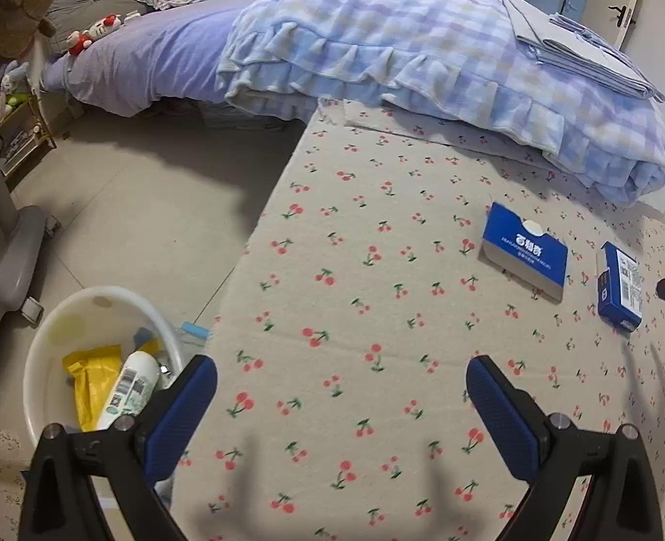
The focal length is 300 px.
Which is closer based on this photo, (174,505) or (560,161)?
(174,505)

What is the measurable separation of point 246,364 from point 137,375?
0.136 metres

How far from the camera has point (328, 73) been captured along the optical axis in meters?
0.327

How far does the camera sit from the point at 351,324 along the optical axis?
0.197 metres

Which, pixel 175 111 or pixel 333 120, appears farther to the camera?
pixel 175 111

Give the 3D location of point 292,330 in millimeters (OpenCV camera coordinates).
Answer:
(-27, 39, 192)

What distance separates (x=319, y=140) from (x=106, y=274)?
584 millimetres

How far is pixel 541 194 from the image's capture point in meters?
0.289

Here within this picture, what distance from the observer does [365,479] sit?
0.473ft

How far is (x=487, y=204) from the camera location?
0.267m

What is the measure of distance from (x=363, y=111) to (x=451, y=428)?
0.335 metres

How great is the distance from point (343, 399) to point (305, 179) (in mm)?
190

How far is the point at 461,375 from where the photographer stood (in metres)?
0.181

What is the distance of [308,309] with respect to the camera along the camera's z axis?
0.658ft

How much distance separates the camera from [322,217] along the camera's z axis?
0.243 meters

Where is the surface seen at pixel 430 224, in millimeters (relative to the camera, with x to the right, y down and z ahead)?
(84, -40, 246)

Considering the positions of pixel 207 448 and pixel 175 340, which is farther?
pixel 175 340

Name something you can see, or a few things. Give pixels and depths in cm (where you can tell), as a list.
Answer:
- white bin (57,319)
- cherry-print bed (353,309): 20.2 cm
